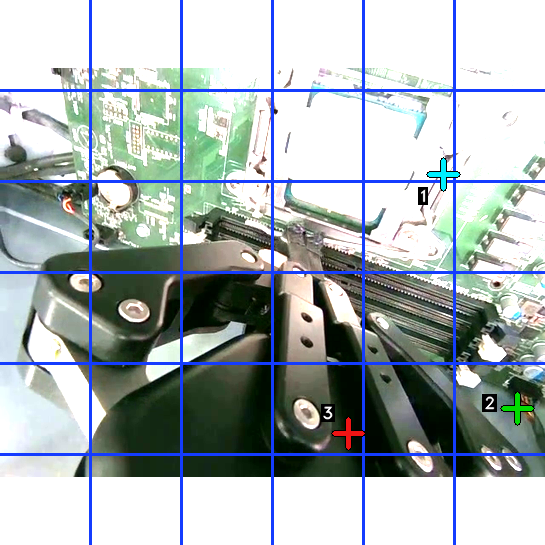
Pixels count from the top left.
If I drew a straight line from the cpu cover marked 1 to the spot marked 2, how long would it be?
About 13 cm.

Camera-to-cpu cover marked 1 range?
About 13 cm.

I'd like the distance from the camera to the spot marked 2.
About 17 cm.

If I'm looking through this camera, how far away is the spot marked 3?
About 7 cm.

